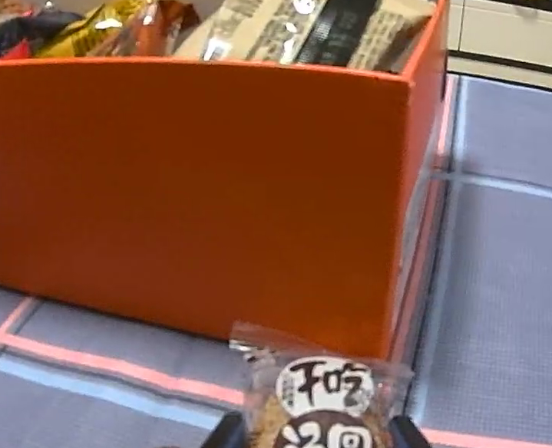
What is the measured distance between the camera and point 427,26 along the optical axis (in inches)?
6.45

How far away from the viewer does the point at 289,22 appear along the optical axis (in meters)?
0.17

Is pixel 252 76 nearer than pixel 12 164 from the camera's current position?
Yes

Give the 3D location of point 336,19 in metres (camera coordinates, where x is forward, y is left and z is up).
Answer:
(0.173, -0.018, 0.065)

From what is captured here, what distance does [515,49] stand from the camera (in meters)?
1.32

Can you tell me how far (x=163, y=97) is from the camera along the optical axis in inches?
5.74

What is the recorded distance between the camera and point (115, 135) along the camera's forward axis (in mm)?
158

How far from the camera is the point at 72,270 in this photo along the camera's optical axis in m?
0.20

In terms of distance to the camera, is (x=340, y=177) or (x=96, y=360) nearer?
(x=340, y=177)

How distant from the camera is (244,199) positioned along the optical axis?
0.515ft

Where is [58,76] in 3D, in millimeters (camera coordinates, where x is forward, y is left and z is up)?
(153, 62, 43)

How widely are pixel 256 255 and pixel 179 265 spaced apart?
28mm

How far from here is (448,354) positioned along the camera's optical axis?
192 millimetres

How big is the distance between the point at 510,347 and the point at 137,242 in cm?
13.5

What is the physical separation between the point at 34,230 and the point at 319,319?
0.11 metres

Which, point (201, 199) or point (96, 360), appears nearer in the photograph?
point (201, 199)

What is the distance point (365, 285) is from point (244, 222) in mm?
39

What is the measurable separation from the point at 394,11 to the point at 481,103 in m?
0.23

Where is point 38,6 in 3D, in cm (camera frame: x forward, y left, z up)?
(33.4, 15.6, 14.5)

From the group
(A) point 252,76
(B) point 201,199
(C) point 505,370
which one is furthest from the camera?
(C) point 505,370

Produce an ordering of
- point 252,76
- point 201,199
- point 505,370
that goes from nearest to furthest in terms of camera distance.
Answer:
point 252,76
point 201,199
point 505,370

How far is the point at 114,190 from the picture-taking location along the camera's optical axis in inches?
6.72

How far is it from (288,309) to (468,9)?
4.422 ft
